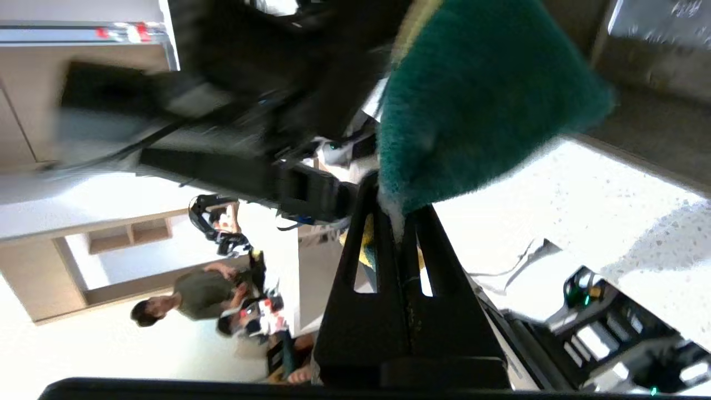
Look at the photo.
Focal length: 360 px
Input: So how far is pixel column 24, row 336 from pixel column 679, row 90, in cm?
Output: 416.2
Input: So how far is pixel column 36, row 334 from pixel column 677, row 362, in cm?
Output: 418.1
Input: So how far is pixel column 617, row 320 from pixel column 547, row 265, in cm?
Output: 23.4
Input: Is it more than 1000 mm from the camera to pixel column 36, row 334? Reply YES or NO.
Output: YES
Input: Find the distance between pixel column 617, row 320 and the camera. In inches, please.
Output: 34.5
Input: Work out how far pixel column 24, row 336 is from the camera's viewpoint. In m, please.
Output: 2.919
